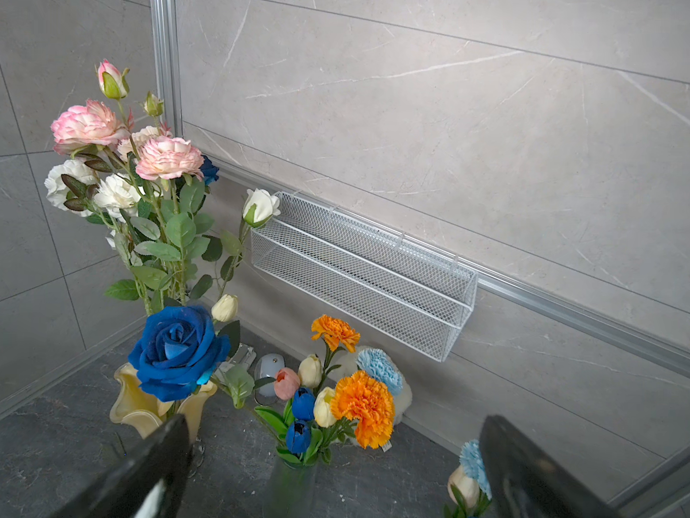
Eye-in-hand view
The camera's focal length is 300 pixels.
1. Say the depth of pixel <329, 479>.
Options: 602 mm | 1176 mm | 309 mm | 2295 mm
602 mm
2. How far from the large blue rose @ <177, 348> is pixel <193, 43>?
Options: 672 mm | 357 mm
672 mm
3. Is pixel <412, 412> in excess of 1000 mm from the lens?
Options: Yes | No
No
